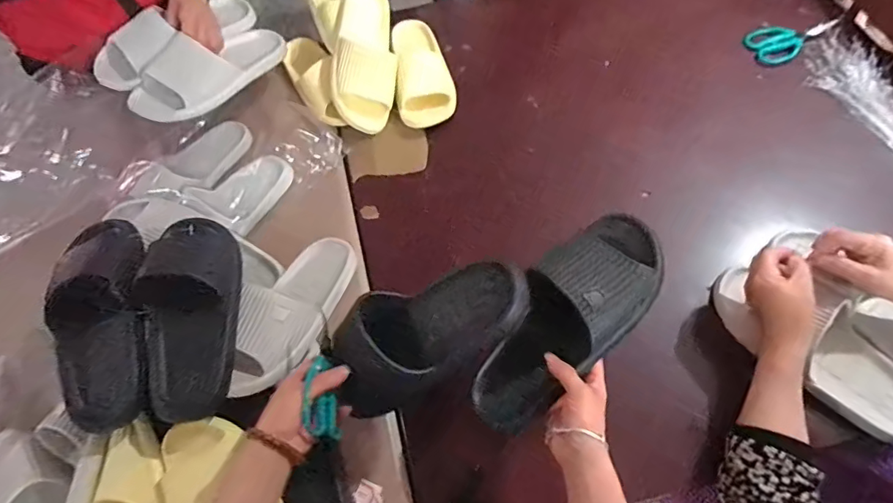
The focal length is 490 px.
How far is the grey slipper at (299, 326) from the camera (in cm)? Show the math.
Opposite edges: (316, 241), (244, 396)
True size parallel to the image plane ≈ 23.2 cm
Size in pixels = √((316 − 244)² + (396 − 241)²) = 171 px
Distance from the camera = focal length × true size ÷ size in pixels = 490 × 23.2 ÷ 171 = 66.5 cm
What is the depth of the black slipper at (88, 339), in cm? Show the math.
Opposite edges: (95, 223), (96, 434)
True size parallel to the image plane ≈ 25.7 cm
Size in pixels = √((96 − 95)² + (434 − 223)²) = 211 px
Distance from the camera = focal length × true size ÷ size in pixels = 490 × 25.7 ÷ 211 = 59.7 cm
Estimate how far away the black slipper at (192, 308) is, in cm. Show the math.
Opposite edges: (190, 218), (178, 423)
True size parallel to the image plane ≈ 25.5 cm
Size in pixels = √((190 − 178)² + (423 − 218)²) = 205 px
Distance from the camera = focal length × true size ÷ size in pixels = 490 × 25.5 ÷ 205 = 61.0 cm
